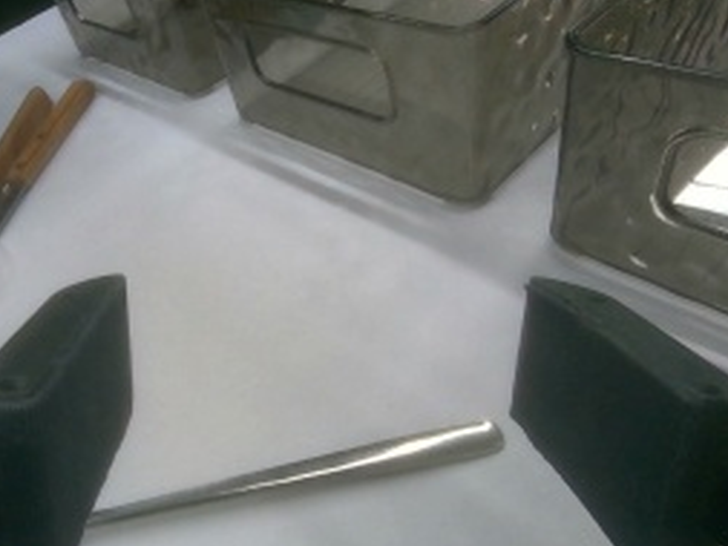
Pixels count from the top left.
the surface at x=628, y=168 depth from viewpoint: 7.7 inches.
the surface at x=401, y=329 depth from viewpoint: 8.7 inches.
the surface at x=585, y=418 depth from viewpoint: 3.5 inches.
the surface at x=424, y=340 depth from viewpoint: 8.5 inches.
